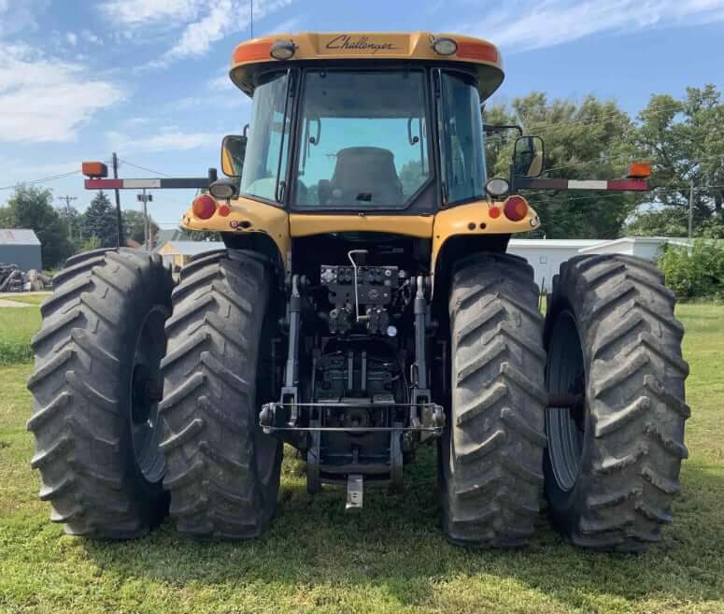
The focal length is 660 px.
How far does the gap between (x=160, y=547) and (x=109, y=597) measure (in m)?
0.53

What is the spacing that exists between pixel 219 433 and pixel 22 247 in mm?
59479

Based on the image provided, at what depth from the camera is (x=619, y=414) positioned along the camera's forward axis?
11.3 ft

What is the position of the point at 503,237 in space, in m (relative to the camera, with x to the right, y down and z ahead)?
(0.85, -0.41, 3.96)

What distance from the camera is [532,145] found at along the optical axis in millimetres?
5012

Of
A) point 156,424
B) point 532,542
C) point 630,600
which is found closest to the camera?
point 630,600

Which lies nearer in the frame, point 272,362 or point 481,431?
point 481,431

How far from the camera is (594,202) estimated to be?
5072cm

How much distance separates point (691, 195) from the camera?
52.0m

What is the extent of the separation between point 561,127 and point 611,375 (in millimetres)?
48984

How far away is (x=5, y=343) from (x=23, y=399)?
3.86m

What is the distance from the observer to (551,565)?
3631mm

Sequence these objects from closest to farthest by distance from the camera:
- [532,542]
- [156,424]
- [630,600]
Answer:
[630,600] → [532,542] → [156,424]

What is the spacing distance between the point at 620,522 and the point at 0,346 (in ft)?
35.7

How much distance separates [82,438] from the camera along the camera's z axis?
11.6ft

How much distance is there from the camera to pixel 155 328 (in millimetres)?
4754

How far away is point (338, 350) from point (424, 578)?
152 centimetres

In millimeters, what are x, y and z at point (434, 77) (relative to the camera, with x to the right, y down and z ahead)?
(469, -1478, 4273)

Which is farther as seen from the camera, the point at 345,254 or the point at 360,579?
the point at 345,254

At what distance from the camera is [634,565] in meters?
3.65

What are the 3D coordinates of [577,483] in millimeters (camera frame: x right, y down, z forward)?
(1206, 986, 3711)

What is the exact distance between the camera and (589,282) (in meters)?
3.86

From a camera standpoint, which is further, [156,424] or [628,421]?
[156,424]
